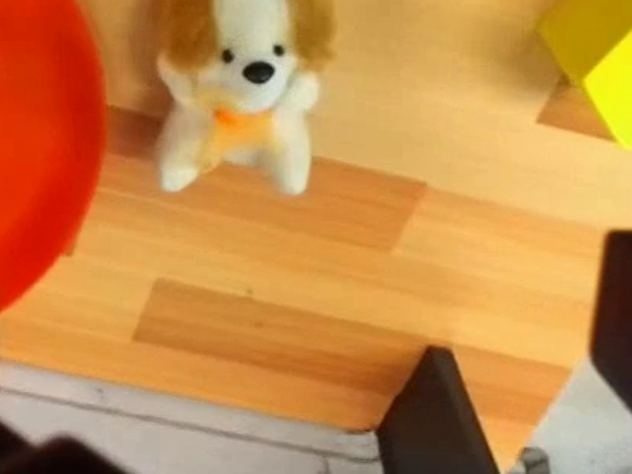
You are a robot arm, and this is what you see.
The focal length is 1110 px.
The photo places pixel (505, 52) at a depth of 0.354 m.
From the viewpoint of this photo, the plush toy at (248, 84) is 0.322 m away.
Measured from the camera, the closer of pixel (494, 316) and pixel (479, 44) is pixel (479, 44).
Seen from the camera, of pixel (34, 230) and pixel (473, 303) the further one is pixel (473, 303).
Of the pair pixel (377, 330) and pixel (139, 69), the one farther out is pixel (377, 330).
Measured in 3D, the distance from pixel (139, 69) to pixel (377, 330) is 0.135 m.
